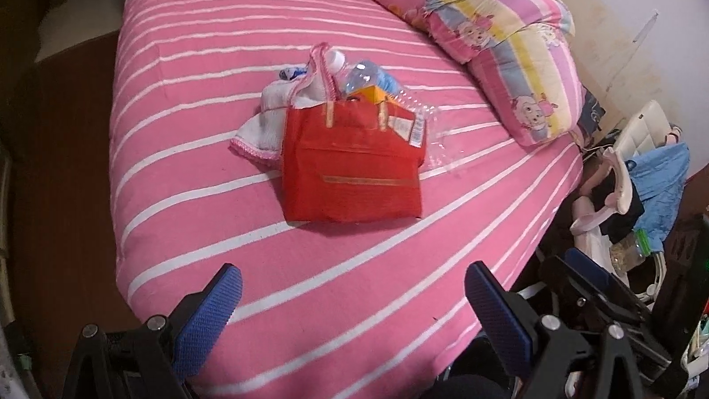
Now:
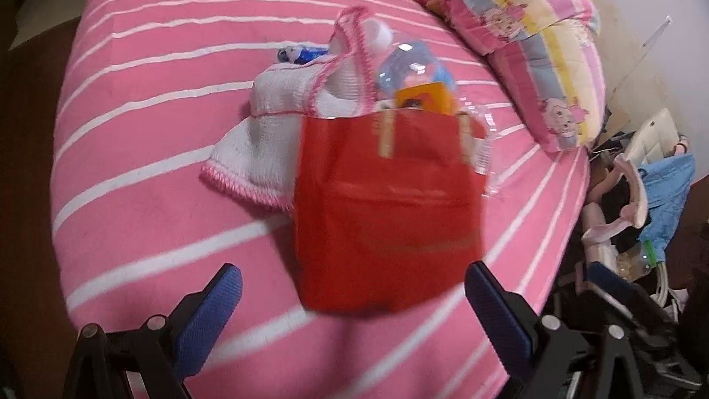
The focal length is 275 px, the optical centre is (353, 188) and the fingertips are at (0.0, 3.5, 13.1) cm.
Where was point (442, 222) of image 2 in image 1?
[367, 164]
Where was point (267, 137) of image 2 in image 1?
[269, 123]
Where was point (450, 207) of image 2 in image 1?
[372, 155]
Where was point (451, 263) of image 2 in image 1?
[378, 195]
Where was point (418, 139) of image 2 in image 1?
[350, 116]
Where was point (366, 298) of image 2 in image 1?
[320, 211]
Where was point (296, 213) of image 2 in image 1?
[282, 161]
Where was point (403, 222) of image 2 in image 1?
[340, 162]
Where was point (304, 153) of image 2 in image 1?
[287, 128]
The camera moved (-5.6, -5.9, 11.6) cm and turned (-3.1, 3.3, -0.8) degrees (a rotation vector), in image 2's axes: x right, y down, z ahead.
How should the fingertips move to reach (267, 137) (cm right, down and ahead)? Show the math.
Match in image 1: (269, 123)
Lens distortion: too large to triangulate
Depth by eye ≈ 17.1 cm
Right of the camera ≈ -5.6 cm
Down from the camera ≈ -3.3 cm
From the fingertips = (right, down, depth) - fingertips = (-5.6, -3.3, 17.1) - (0.0, 3.5, 13.1) = (-5.6, -6.8, 4.0) cm
Between the fingers? no
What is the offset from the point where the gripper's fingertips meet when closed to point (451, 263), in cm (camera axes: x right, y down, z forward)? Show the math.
Match in image 1: (378, 195)
Lens distortion: too large to triangulate
Depth by eye ≈ 17.2 cm
Right of the camera ≈ 6.7 cm
Down from the camera ≈ 5.1 cm
From the fingertips = (right, down, depth) - fingertips = (6.7, 5.1, 17.2) - (0.0, 3.5, 13.1) = (6.7, 1.6, 4.1) cm
Between the fingers? no
